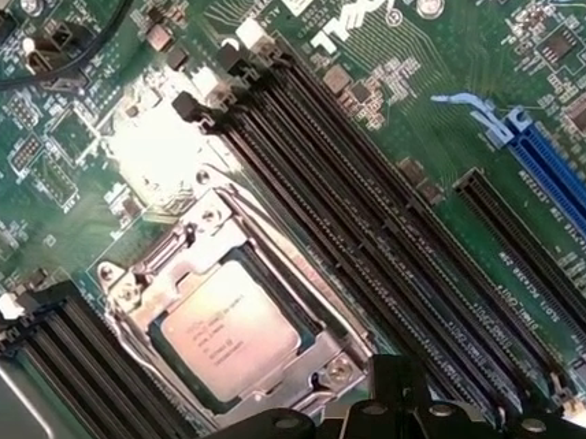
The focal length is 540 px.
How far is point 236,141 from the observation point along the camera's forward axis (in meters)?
0.182

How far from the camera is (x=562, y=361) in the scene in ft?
0.528

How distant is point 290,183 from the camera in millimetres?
179

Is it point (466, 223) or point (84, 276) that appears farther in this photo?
point (84, 276)

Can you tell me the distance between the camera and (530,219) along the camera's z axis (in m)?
0.158

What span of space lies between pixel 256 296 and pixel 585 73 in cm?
12.4

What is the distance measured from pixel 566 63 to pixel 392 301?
89mm

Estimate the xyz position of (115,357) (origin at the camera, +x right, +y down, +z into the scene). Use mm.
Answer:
(-68, 53, 213)

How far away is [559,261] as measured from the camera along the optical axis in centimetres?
15.7

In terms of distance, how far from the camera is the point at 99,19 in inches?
7.70

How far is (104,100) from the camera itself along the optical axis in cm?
20.0

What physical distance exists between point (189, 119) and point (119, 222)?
0.057 meters

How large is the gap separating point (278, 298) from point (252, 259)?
16 mm

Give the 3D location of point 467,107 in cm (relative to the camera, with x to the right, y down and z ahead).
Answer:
(5.3, -3.4, 16.0)

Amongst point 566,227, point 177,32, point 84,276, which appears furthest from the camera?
point 84,276

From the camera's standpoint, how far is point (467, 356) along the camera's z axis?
167mm

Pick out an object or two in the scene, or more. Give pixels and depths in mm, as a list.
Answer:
- green motherboard (459, 49): 158 mm
- square socket (164, 267): 197 mm
- cpu (229, 333): 190 mm

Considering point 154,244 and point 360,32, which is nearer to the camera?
point 360,32
